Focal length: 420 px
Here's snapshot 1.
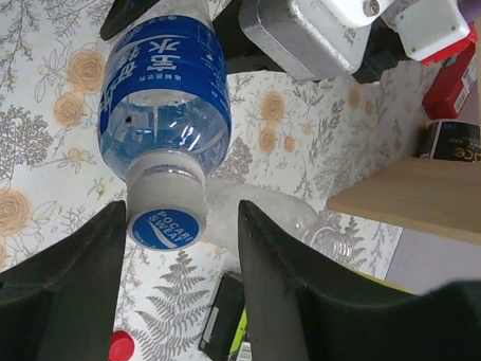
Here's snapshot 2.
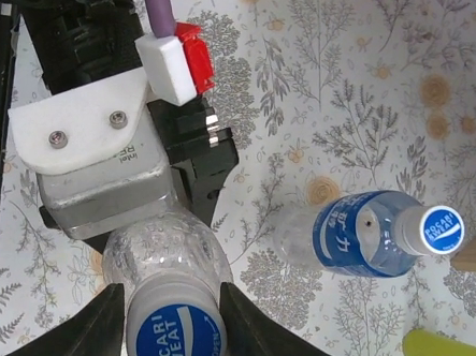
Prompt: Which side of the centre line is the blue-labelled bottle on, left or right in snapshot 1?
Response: Left

